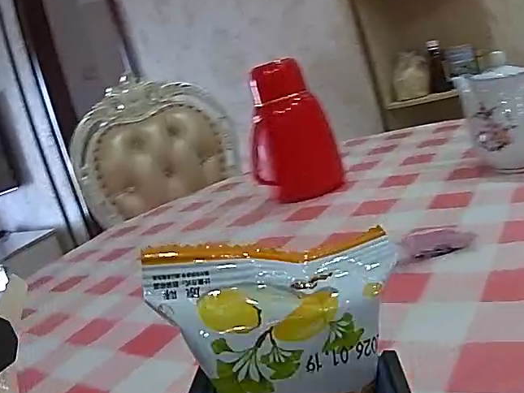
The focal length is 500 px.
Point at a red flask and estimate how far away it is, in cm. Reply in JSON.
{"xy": [295, 148], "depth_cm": 80.7}
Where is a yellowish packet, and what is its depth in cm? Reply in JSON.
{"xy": [281, 327], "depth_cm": 10.2}
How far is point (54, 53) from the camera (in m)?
2.556
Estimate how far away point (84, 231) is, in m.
2.934
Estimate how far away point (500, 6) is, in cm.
139.1
